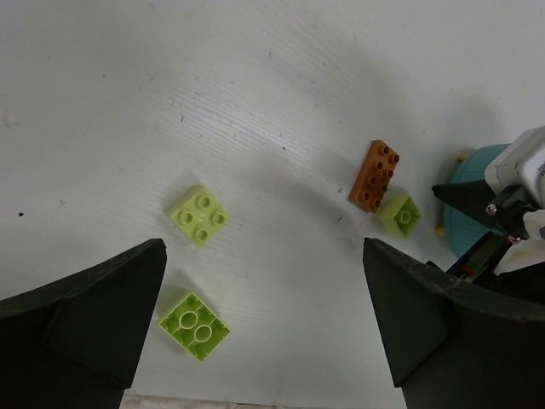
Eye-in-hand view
how far from the orange brick located at (370, 187) are the gripper tips right now
About 19.4 centimeters.

